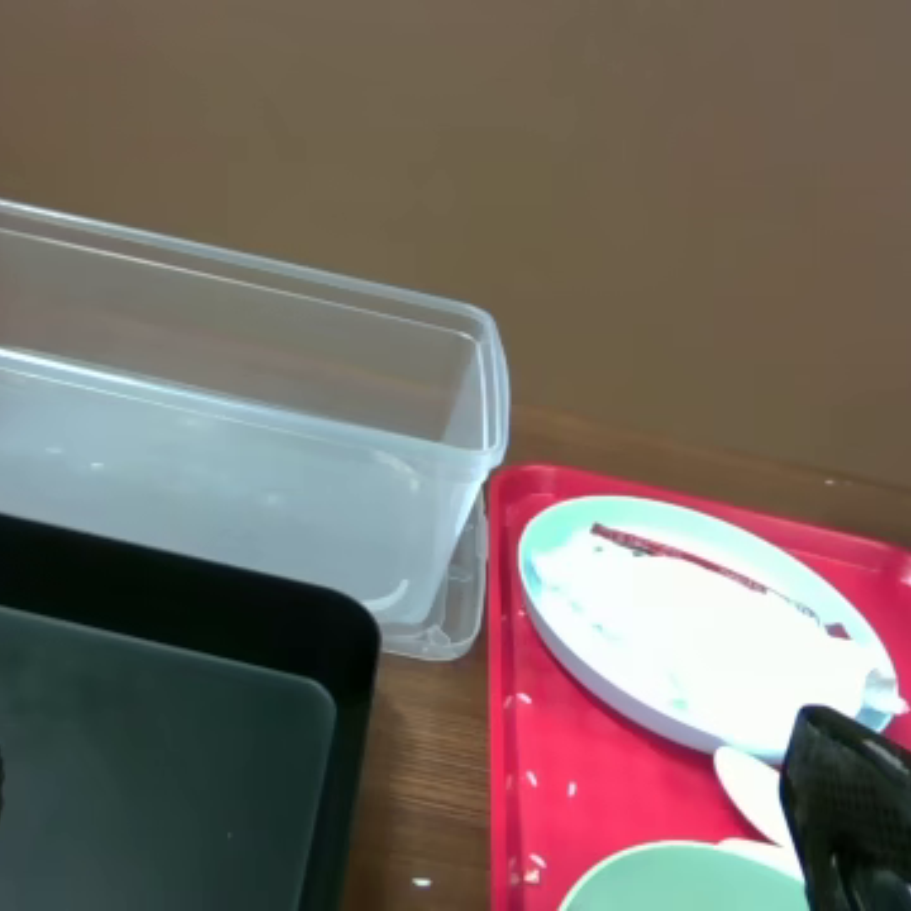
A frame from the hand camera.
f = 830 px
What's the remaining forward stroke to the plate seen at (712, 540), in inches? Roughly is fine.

The plate seen at (712, 540) is 13 in ahead.

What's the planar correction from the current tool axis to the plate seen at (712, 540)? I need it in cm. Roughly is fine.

You'd move 19 cm to the right and 18 cm down.

